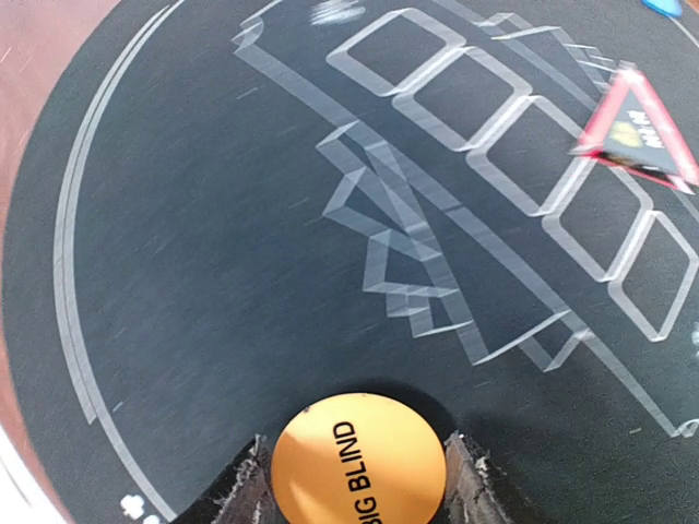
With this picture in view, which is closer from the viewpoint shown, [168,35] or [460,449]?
[460,449]

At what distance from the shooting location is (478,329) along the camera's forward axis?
11.2 cm

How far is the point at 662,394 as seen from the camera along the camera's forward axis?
103 mm

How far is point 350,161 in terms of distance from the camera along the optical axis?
125 mm

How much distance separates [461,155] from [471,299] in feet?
0.17

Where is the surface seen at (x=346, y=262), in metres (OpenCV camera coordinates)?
(-0.003, 0.001, 0.117)

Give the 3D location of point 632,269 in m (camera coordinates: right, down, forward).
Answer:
(0.106, 0.004, 0.114)

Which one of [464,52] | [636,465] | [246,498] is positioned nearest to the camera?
[246,498]

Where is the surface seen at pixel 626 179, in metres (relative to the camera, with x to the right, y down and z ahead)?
(0.112, -0.033, 0.122)

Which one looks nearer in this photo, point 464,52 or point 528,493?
point 528,493

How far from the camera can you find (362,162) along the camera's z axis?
0.12m

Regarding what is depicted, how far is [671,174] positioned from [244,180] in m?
0.18

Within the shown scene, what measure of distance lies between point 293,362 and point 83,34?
0.23 meters

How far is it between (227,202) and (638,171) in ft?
0.54

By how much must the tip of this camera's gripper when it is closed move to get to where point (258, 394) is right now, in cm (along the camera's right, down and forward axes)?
(-3.2, -1.2, 1.7)

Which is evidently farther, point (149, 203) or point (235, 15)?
point (235, 15)

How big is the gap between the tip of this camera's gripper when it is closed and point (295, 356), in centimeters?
3.7

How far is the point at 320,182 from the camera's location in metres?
0.12

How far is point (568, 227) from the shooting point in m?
0.12

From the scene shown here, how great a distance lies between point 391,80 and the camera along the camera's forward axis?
0.436ft

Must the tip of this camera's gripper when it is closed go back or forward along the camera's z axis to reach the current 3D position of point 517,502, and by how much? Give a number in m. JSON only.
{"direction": "back", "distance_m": 0.035}

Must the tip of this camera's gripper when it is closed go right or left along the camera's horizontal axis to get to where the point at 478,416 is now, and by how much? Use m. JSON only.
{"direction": "right", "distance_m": 0.037}

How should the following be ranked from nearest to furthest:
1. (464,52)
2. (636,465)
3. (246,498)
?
(246,498) < (636,465) < (464,52)

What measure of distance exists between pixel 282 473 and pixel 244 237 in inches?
2.94

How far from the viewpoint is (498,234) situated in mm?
118

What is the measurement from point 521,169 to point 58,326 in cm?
19.0

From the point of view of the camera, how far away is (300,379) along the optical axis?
110 millimetres
